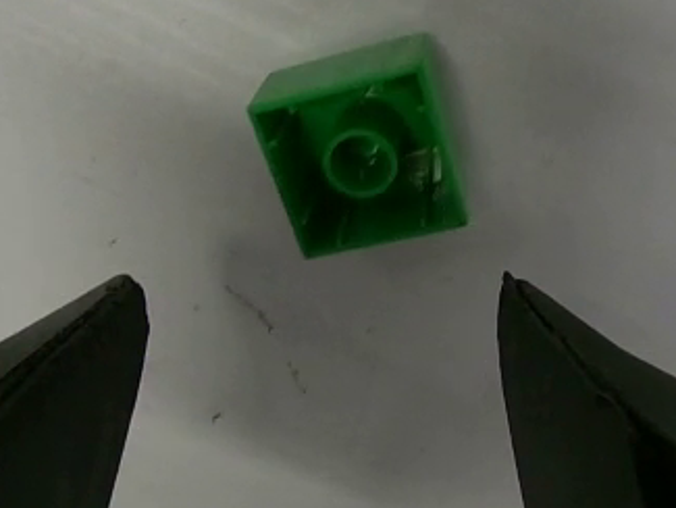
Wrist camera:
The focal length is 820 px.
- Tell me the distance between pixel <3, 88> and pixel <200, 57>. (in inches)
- Around 1.7 inches, point to point.
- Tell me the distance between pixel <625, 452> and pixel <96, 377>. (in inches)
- Around 3.0 inches, point to point.
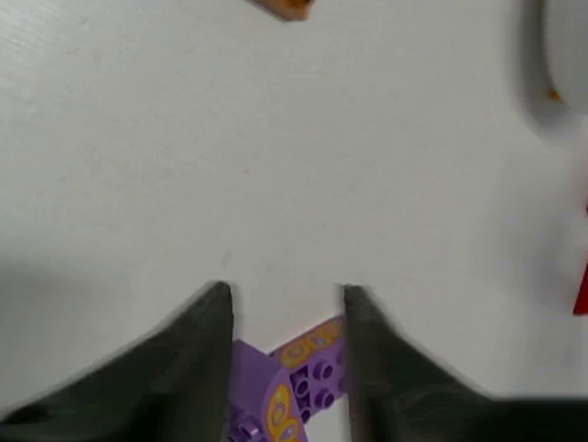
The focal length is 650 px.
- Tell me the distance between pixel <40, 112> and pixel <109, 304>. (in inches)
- Around 2.9 inches, point to point.
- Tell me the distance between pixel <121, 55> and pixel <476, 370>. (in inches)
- Around 13.6 inches, point to point.
